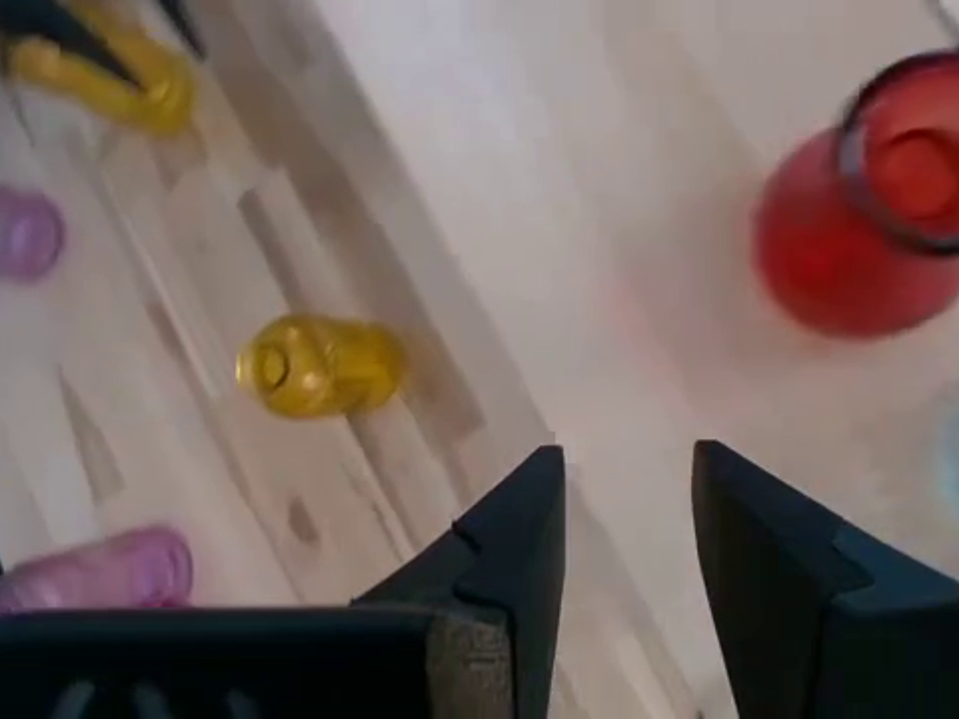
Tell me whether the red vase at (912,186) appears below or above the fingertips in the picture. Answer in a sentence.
In the picture, the red vase at (912,186) is above the fingertips.
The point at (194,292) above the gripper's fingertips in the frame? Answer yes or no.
Yes.
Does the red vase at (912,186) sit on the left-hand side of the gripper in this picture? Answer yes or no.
No
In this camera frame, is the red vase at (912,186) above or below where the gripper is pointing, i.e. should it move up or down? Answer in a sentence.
Shift up, then it points at the red vase at (912,186).
